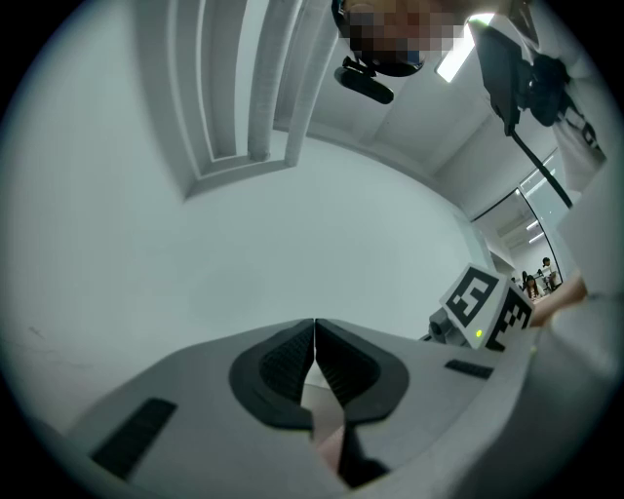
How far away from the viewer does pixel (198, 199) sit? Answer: approx. 0.568 metres
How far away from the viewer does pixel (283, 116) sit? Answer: approx. 1.407 metres
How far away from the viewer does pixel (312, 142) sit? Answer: approx. 1.056 metres
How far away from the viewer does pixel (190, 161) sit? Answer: approx. 0.516 metres
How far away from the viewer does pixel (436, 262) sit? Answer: approx. 0.892 metres
